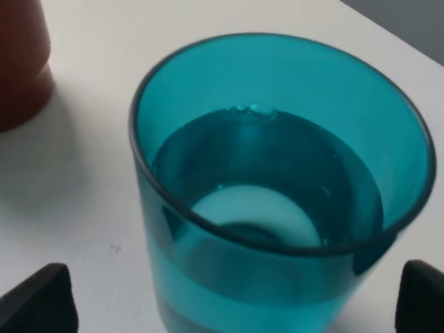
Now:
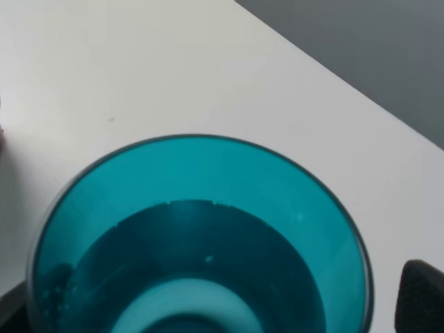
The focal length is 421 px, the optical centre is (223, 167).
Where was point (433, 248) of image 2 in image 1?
out of view
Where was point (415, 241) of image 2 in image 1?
out of view
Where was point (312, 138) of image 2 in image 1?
hidden
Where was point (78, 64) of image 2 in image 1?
[118, 15]
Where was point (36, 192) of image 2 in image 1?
[88, 130]
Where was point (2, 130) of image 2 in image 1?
[52, 76]
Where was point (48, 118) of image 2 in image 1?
[94, 64]
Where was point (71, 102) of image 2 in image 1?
[113, 50]
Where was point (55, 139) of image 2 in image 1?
[101, 84]
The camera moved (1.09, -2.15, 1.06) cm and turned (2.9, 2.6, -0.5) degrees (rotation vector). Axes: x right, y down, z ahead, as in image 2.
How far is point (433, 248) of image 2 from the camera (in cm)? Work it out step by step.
In image 1: out of view, so can't triangulate
Depth ≈ 22.1 cm
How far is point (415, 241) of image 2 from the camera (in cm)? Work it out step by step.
In image 1: out of view, so can't triangulate
Depth ≈ 22.3 cm
